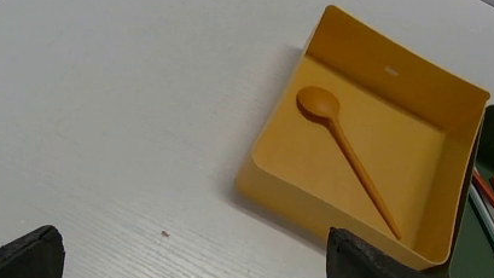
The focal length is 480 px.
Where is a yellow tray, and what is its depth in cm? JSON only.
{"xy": [410, 116], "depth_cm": 50.9}
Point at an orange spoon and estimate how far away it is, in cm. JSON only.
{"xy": [319, 104], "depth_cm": 48.1}
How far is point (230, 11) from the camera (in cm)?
51.4
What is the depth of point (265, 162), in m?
0.445
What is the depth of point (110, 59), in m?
0.456
